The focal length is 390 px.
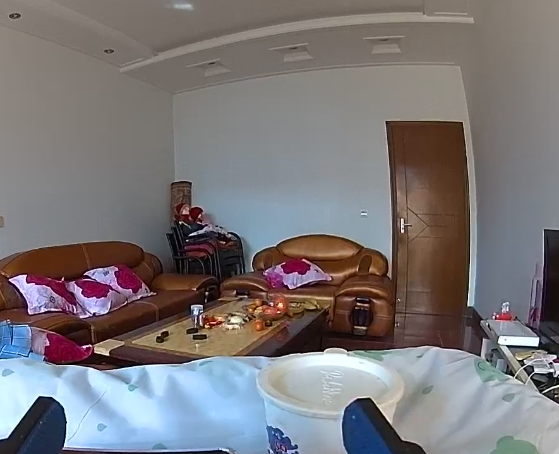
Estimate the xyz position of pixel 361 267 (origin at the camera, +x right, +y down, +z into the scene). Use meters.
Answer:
(0.798, 0.368, 3.690)

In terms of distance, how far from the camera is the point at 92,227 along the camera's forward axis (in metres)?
3.375

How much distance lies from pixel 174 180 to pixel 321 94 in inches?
83.39

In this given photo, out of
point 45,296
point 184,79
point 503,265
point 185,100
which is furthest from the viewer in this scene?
point 185,100

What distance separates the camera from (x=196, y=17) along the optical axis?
3158 mm

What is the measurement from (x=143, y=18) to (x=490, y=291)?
4022 millimetres

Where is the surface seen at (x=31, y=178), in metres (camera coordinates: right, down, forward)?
(-1.995, -0.482, 2.723)

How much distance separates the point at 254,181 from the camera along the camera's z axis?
4.533m

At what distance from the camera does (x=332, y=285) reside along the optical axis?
343.0cm

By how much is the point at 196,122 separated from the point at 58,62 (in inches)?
79.35

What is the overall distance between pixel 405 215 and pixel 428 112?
1.214 metres

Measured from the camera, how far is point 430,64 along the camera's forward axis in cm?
403.5

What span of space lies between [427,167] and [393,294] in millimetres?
1591

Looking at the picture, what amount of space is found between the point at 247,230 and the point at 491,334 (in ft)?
10.526

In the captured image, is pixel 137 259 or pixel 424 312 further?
pixel 424 312

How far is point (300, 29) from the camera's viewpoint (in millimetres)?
3378

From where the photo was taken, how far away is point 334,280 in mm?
3534

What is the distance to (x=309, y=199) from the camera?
436.3 cm

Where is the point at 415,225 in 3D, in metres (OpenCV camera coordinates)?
(1.508, -0.064, 4.106)

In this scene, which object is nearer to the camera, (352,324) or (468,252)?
(352,324)

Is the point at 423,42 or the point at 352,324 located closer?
the point at 352,324

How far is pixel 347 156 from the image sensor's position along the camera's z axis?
168.59 inches

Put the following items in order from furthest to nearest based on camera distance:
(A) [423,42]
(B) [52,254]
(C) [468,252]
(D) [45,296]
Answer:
(C) [468,252] > (A) [423,42] > (B) [52,254] > (D) [45,296]
